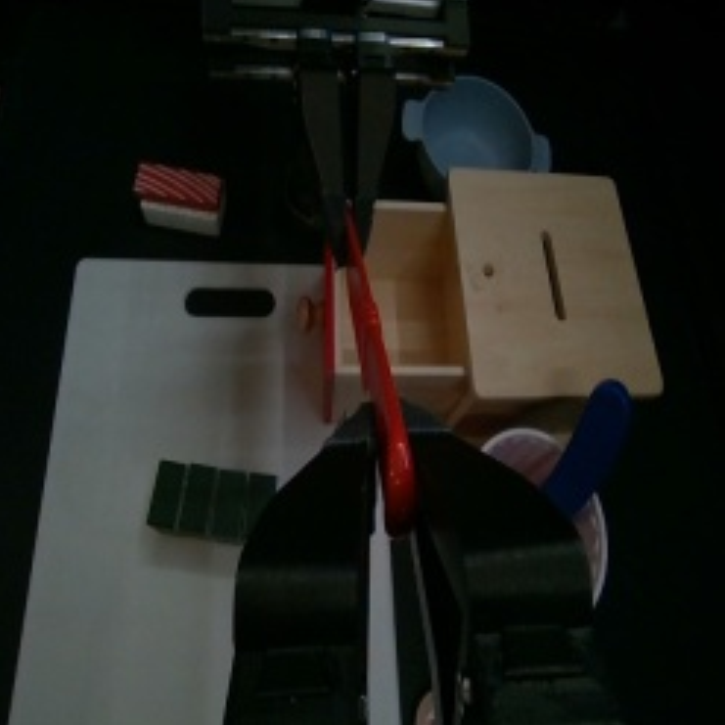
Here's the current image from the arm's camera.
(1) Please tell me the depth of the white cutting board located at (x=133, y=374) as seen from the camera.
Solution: Seen from the camera, the white cutting board located at (x=133, y=374) lies at a depth of 36.6 cm.
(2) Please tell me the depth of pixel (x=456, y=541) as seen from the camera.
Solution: Seen from the camera, pixel (x=456, y=541) lies at a depth of 7.9 cm.
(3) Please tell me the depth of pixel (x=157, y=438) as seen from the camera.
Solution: Seen from the camera, pixel (x=157, y=438) lies at a depth of 35.5 cm.
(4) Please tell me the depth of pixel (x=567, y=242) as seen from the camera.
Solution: Seen from the camera, pixel (x=567, y=242) lies at a depth of 37.5 cm.
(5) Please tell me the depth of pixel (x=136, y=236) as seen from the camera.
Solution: Seen from the camera, pixel (x=136, y=236) lies at a depth of 40.0 cm.
